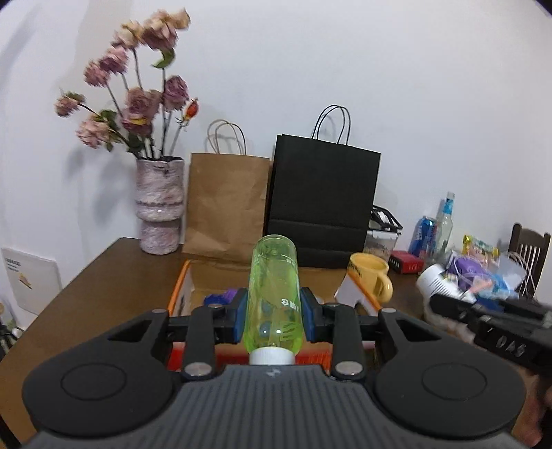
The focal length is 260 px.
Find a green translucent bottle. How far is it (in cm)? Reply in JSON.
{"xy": [273, 318], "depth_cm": 12.0}
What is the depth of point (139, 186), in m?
0.548
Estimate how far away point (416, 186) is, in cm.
72.4
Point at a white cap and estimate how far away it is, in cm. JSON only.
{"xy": [271, 354], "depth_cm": 10.4}
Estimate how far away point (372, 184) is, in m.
0.593
